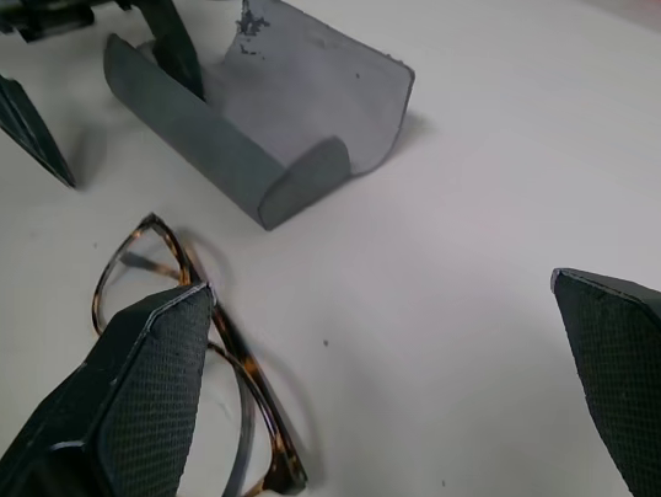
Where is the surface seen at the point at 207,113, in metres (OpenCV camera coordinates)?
(-0.061, -0.067, 0.248)

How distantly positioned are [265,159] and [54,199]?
0.368 ft

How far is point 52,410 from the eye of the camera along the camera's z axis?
2.36 inches

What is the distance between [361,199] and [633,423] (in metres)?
0.188

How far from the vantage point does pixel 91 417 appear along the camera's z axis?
0.058m

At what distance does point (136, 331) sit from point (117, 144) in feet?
0.770

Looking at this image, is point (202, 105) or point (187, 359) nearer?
point (187, 359)

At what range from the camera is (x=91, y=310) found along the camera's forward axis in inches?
7.90

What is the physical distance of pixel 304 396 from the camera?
18.2 centimetres

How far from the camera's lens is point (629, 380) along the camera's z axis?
7.5 centimetres

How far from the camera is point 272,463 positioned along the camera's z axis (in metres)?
0.161

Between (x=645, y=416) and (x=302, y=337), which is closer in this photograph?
(x=645, y=416)

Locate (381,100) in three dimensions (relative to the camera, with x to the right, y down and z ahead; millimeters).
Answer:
(27, -79, 265)

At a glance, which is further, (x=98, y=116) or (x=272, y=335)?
(x=98, y=116)

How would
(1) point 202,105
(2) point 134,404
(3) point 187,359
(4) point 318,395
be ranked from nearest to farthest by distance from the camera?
(2) point 134,404, (3) point 187,359, (4) point 318,395, (1) point 202,105

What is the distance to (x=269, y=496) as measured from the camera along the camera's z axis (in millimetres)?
159

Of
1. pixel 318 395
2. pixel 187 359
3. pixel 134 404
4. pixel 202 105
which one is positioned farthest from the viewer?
pixel 202 105

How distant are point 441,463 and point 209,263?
0.422 feet

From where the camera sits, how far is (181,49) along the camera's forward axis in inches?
11.16

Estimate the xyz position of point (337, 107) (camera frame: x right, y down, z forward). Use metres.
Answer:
(0.004, -0.078, 0.277)

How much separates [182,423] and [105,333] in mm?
21

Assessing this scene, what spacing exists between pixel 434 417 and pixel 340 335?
49 millimetres

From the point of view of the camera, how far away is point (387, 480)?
6.37 inches
